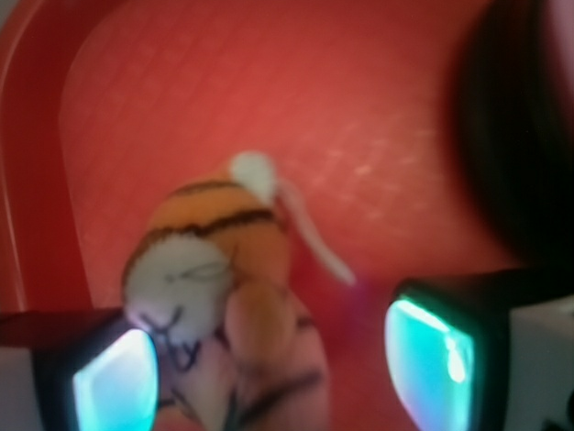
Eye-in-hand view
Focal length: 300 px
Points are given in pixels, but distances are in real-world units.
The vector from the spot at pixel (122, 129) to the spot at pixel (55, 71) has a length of 1.2 in.
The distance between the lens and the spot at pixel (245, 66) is 3.6 in.
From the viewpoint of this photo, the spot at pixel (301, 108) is 3.6 in away.
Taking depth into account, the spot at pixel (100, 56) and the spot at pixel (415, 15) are 4.0 in apart.
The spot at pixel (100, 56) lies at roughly 3.7 in from the camera.
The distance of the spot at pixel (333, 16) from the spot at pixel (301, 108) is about 1.2 in.
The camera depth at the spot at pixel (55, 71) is 3.6 in.
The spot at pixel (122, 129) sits 3.7 in from the camera.
